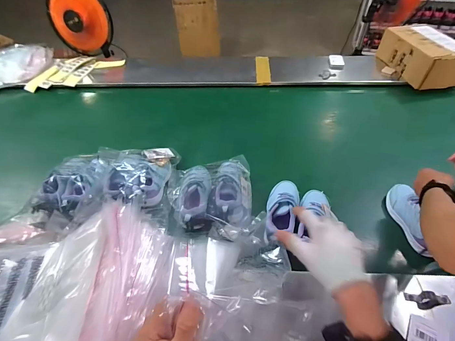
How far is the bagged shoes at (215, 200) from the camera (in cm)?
65.1
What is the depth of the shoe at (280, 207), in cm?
59.9
